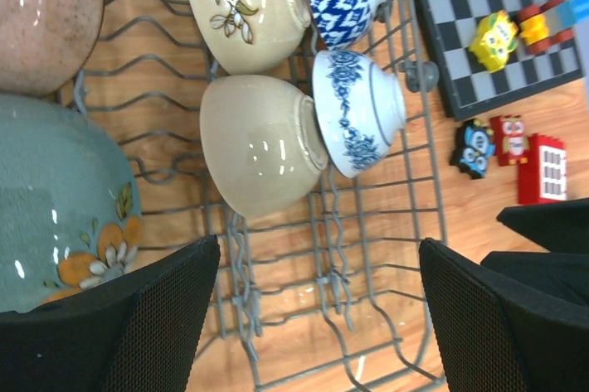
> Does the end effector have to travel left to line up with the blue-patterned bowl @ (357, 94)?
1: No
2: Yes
1
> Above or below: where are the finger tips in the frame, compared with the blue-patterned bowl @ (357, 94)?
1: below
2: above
1
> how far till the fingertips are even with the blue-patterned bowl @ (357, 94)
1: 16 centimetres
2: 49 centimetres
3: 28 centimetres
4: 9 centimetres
1
